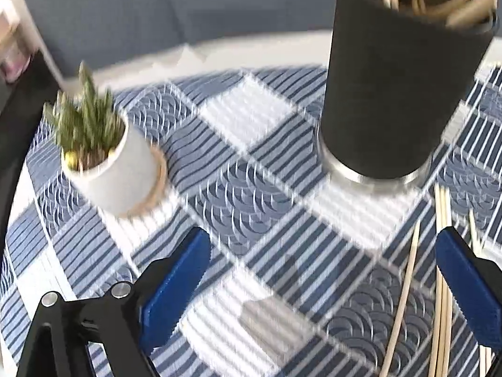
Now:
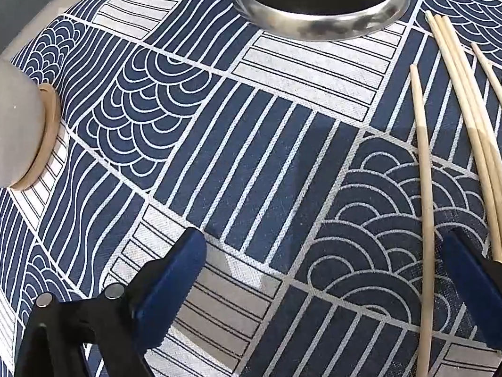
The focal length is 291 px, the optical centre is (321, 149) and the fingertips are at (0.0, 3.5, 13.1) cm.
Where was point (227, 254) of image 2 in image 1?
[285, 307]
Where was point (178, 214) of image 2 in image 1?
[259, 281]
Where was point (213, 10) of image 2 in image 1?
[299, 147]
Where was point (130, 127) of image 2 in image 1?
[231, 211]
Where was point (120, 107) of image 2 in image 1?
[223, 193]
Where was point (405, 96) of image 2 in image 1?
[407, 240]
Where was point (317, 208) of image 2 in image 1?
[340, 297]
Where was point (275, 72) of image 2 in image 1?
[333, 211]
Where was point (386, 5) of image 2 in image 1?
[411, 176]
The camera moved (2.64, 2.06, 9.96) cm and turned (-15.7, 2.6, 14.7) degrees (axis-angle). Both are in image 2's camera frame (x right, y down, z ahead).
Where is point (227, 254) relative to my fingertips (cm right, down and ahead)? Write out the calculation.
In image 1: (285, 307)
Lens distortion: too large to triangulate
Depth ≈ 11.2 cm
Right of the camera ≈ -4.0 cm
Down from the camera ≈ 4.4 cm
Offset = (right, down, depth) − fingertips = (-4.0, 4.4, 11.2) − (0.0, 3.5, 13.1) = (-4.0, 0.9, -1.9) cm
Would the fingertips close on that exact spot? maybe
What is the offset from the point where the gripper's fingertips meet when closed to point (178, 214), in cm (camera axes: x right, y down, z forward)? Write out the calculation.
In image 1: (259, 281)
Lens distortion: too large to triangulate
Depth ≈ 11.7 cm
Right of the camera ≈ -6.4 cm
Down from the camera ≈ 2.9 cm
Offset = (right, down, depth) − fingertips = (-6.4, 2.9, 11.7) − (0.0, 3.5, 13.1) = (-6.4, -0.6, -1.4) cm
Would the fingertips close on that exact spot? no
